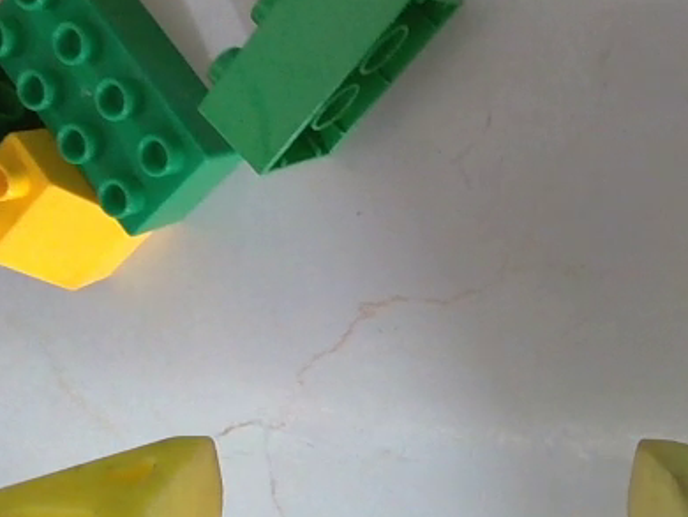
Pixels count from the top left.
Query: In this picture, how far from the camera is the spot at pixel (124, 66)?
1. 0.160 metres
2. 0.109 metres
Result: 1
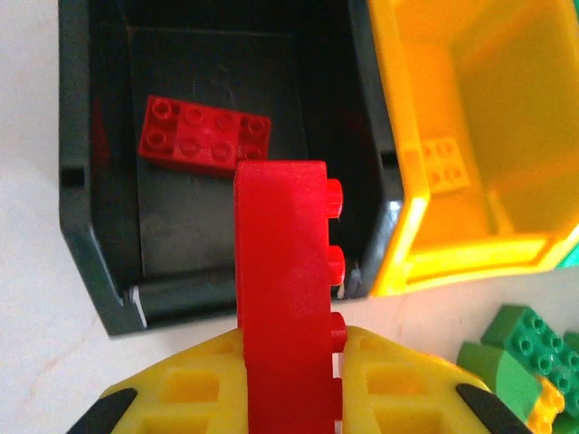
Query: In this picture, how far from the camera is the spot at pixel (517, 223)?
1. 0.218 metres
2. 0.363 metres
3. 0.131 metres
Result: 1
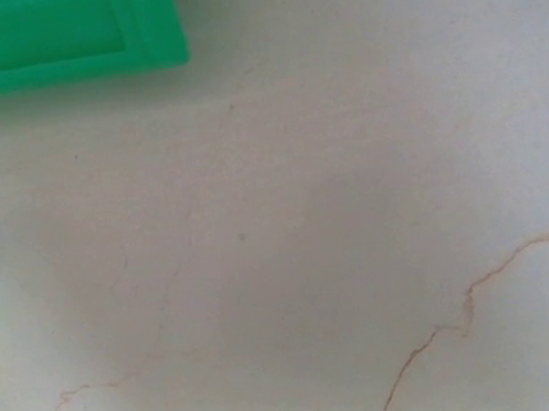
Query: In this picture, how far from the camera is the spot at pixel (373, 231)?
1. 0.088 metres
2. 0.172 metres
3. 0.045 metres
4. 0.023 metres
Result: 2
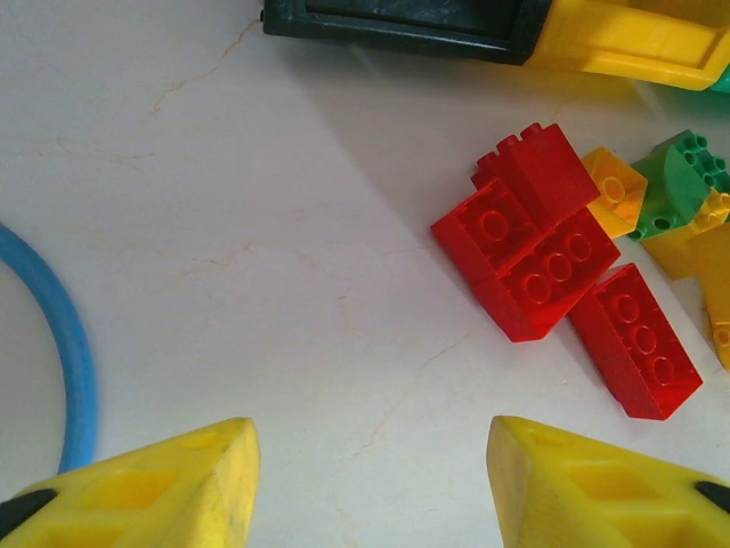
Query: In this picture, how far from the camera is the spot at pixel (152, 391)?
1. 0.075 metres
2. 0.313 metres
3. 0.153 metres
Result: 3
